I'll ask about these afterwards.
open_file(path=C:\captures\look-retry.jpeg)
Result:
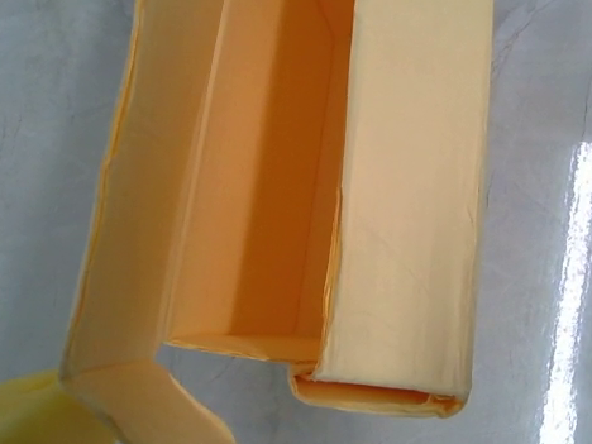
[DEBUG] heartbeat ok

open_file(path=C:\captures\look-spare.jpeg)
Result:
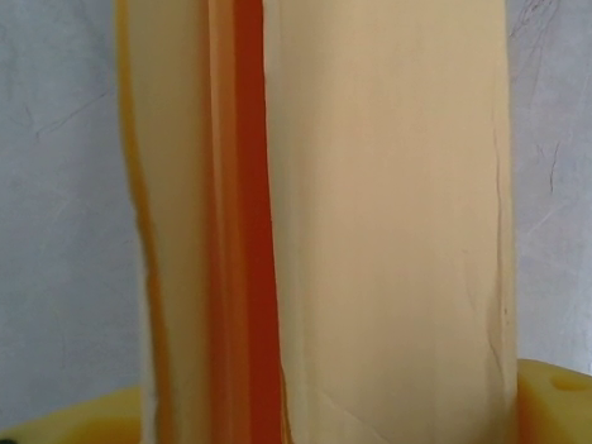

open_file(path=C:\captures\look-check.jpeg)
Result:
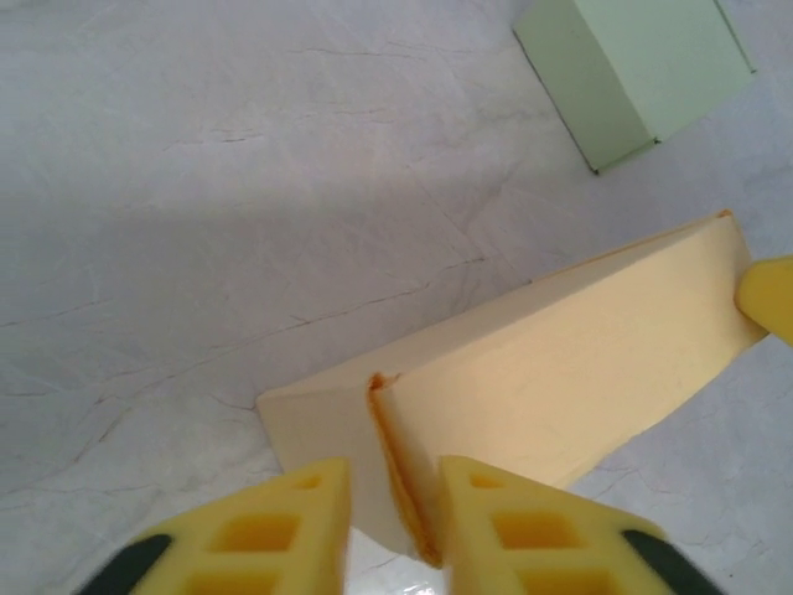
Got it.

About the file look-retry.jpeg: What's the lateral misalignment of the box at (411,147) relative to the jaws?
0.010 metres to the right

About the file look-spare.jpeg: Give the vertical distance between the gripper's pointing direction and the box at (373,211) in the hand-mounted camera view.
0.042 metres up

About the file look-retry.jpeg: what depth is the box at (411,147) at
0.112 metres

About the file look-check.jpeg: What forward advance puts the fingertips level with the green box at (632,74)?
0.222 metres

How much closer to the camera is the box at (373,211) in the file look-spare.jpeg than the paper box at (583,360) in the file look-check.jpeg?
0.052 metres

